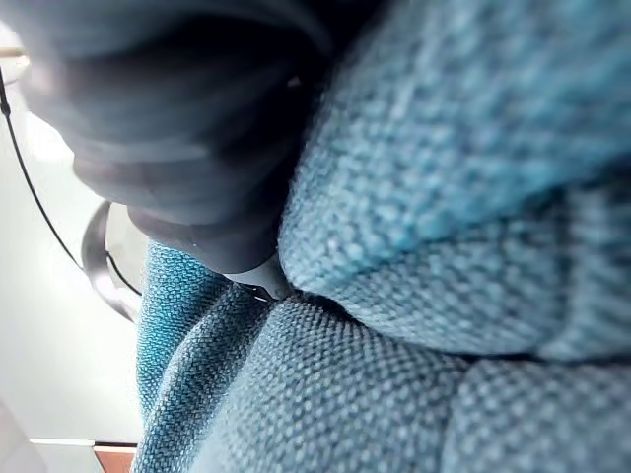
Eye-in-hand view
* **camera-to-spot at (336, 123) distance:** 4.9 centimetres.
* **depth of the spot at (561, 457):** 3.7 centimetres.
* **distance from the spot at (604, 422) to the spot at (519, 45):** 4.7 centimetres.
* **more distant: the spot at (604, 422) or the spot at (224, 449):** The spot at (224, 449).
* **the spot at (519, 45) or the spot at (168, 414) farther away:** The spot at (168, 414).
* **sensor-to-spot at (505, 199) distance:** 4.0 centimetres.
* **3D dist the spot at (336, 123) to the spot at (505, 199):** 2.7 centimetres.
